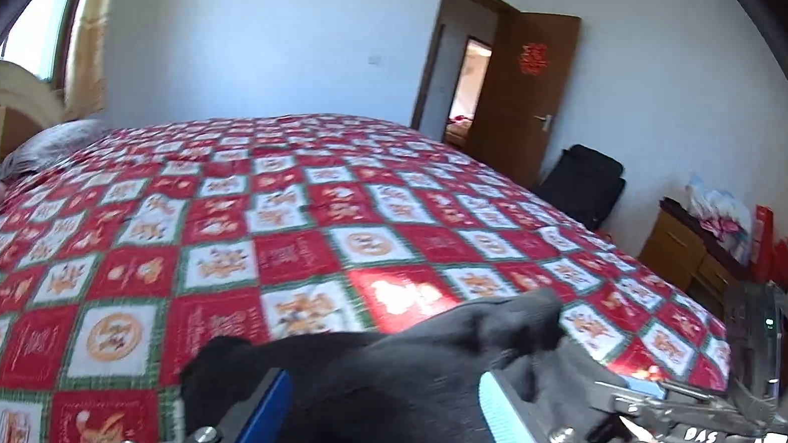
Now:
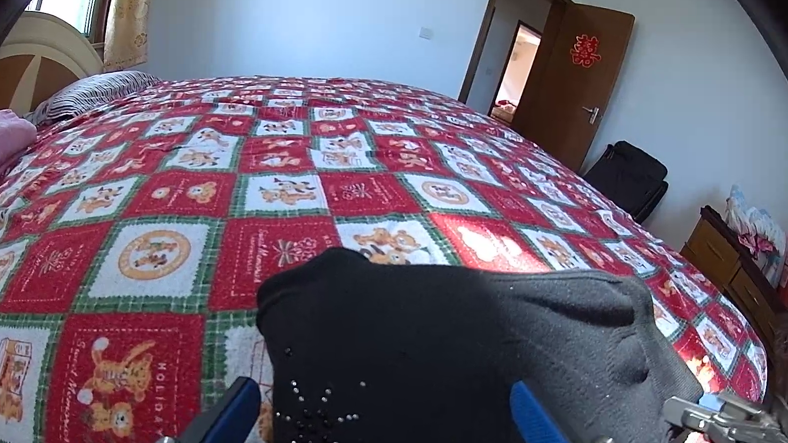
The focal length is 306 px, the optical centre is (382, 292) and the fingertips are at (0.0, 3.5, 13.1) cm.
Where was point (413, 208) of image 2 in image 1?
[333, 267]
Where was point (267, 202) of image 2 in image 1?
[205, 276]
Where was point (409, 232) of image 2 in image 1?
[326, 294]
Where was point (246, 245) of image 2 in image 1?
[186, 323]
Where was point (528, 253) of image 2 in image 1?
[447, 296]
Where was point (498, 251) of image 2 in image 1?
[412, 300]
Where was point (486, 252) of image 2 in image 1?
[399, 304]
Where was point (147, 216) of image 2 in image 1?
[105, 298]
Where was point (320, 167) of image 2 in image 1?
[254, 231]
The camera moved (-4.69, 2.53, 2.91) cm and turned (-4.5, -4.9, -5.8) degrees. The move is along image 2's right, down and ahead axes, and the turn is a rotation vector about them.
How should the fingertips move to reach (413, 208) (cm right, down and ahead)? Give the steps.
In image 1: (333, 267)
Lens distortion: small
With the camera's turn undone = (333, 267) rotated by (4.5, 4.9, 5.8) degrees = (363, 239)
Parallax in x = 363 - 413 = -50 px
Pixels from centre = 363 - 382 = -19 px
Depth = (focal length × move right - pixels from centre × move ahead) / parallax = (306 × (-4.69) - (-19) × 2.91) / (-50) = (-1435.14 - (-55.29)) / (-50) = -1379.85 / (-50) = 27.6 cm
Right of the camera ≈ 2.8 cm
Down from the camera ≈ -7.8 cm
From the fingertips = (right, down, depth) - fingertips = (2.8, -7.8, 27.6) - (0.0, 3.5, 13.1) = (2.8, -11.3, 14.5) cm
Between the fingers? no
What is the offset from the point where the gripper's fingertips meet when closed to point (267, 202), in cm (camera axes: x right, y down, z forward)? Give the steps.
In image 1: (205, 276)
Lens distortion: too large to triangulate
Depth ≈ 24.0 cm
Right of the camera ≈ -9.8 cm
Down from the camera ≈ -7.7 cm
From the fingertips = (right, down, depth) - fingertips = (-9.8, -7.7, 24.0) - (0.0, 3.5, 13.1) = (-9.8, -11.2, 10.9) cm
Between the fingers? no
